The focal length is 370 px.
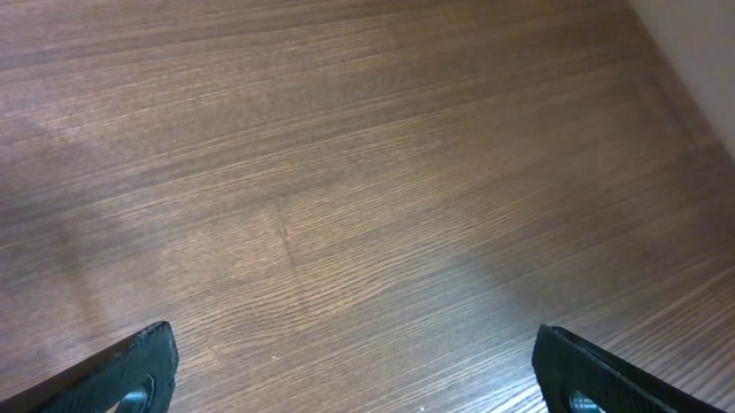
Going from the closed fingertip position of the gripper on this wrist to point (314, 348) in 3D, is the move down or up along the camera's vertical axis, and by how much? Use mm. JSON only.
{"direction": "down", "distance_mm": 75}

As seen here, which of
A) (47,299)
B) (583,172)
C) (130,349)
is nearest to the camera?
(130,349)

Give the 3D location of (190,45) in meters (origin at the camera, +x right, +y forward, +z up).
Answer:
(-0.159, 0.339, 0.147)

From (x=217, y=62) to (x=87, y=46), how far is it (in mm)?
108

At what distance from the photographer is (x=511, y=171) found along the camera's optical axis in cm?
36.3

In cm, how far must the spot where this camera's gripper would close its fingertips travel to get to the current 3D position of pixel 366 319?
21.3

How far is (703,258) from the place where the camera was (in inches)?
14.78

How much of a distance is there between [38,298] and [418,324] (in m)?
0.28

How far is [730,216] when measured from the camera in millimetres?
397

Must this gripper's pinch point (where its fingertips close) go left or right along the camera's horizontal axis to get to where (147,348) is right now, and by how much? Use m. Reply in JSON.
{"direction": "left", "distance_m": 0.047}

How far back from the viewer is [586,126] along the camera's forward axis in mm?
395

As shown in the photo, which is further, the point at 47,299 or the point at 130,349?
the point at 47,299

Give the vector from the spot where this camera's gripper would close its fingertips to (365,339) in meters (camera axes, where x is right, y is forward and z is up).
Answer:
(0.002, 0.201, -0.071)

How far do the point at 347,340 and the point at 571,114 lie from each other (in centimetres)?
32.8

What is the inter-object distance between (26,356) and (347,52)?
0.35m

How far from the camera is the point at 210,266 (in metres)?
0.29

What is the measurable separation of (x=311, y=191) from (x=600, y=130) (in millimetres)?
315

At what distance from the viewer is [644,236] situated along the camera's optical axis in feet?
1.21

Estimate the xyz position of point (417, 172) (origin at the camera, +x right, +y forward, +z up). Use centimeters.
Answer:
(4.9, 34.4, 3.0)

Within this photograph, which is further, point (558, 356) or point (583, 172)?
point (583, 172)

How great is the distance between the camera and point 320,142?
33.5 cm

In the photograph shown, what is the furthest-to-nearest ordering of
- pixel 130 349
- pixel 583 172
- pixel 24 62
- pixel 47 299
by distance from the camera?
pixel 583 172 > pixel 24 62 > pixel 47 299 > pixel 130 349

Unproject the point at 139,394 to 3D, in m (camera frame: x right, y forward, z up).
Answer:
(-0.049, 0.080, -0.041)

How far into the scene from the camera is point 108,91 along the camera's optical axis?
0.31 metres

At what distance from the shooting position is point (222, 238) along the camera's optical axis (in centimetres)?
29.7

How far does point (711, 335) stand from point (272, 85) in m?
0.48

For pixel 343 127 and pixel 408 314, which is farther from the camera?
pixel 343 127
